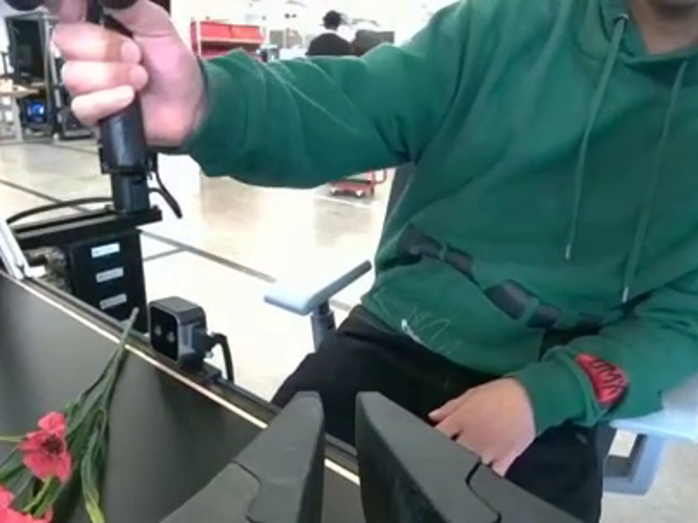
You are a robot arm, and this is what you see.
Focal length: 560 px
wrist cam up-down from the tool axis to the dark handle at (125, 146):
up: 3.7 centimetres
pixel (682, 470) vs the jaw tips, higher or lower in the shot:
lower
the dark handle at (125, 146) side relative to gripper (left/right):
left
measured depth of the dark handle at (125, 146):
33.7 centimetres
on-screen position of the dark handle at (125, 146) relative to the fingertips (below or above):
above
